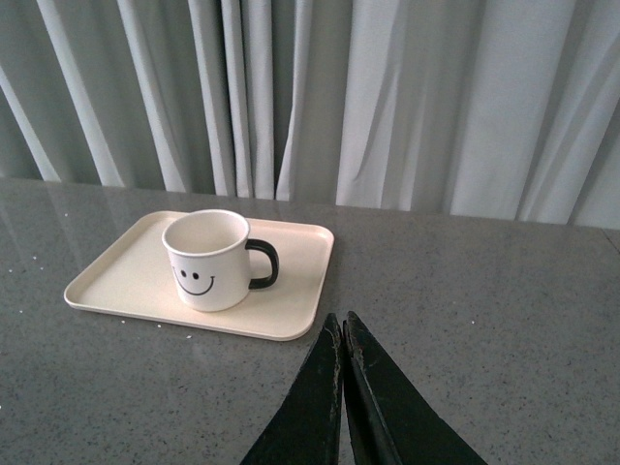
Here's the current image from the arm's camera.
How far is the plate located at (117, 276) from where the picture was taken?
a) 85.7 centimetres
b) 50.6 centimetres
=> b
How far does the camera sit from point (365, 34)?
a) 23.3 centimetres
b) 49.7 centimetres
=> b
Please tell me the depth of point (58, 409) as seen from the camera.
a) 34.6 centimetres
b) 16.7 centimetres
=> a
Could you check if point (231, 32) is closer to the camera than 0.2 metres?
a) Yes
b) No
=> b
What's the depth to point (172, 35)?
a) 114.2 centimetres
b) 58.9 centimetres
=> b
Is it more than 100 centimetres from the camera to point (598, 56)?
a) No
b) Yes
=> a
